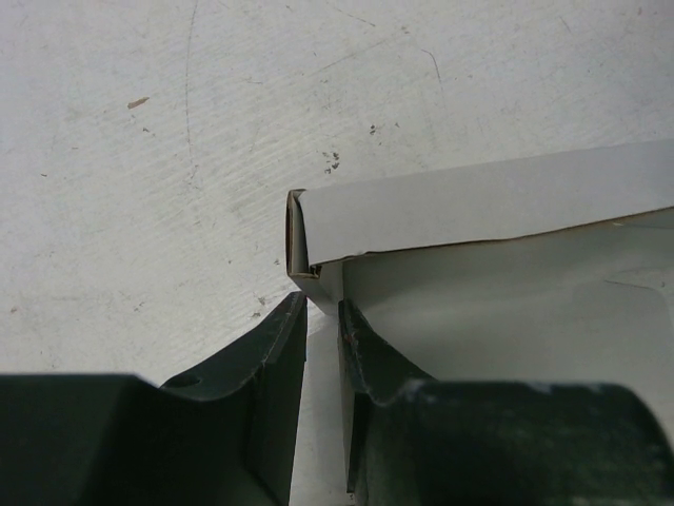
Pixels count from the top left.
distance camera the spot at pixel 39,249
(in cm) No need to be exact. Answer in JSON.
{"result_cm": 21}
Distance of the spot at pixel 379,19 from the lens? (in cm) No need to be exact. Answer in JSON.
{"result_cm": 22}
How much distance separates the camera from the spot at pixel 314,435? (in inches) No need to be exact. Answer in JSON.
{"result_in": 7}
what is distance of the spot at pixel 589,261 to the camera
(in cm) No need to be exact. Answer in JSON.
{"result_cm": 18}
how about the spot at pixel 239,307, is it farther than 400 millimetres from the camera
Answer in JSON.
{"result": false}
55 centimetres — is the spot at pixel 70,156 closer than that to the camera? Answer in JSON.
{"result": true}
